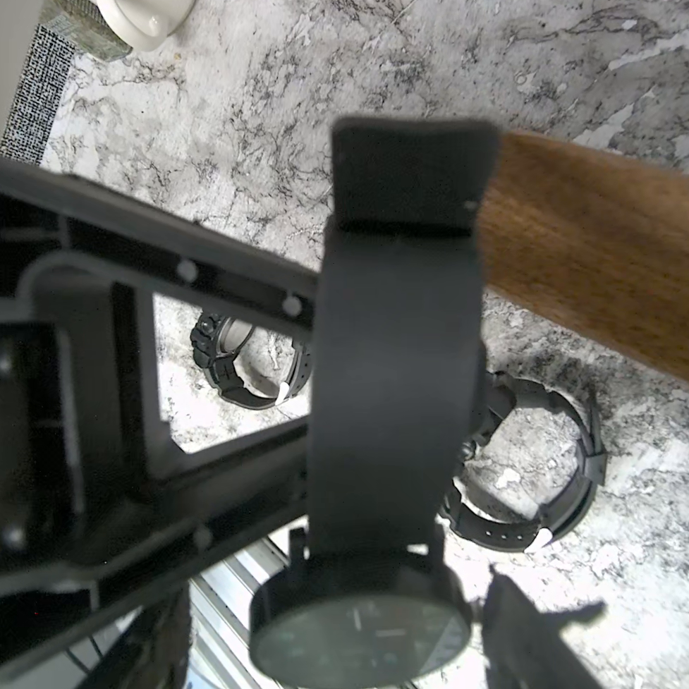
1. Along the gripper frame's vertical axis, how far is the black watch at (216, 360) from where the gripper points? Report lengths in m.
Move 0.057 metres down.
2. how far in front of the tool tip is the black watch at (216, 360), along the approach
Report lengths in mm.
About 198 millimetres, forward only.
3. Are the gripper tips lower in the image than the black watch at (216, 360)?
Yes.
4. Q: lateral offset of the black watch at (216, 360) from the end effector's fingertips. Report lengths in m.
Approximately 0.078 metres to the left.
